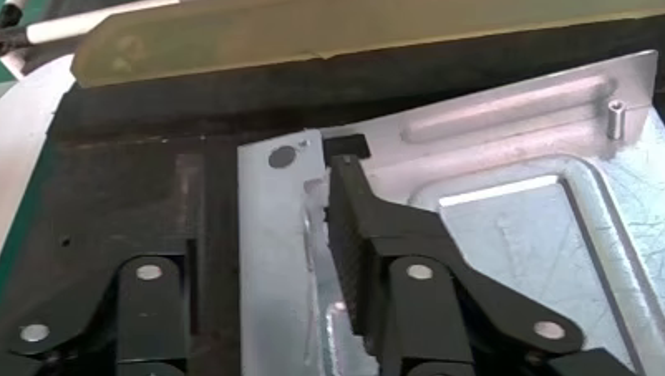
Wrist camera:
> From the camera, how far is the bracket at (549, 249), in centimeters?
19.3 cm
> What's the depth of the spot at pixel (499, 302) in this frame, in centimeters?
11.9 cm
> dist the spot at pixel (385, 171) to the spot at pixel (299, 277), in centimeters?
4.2 cm
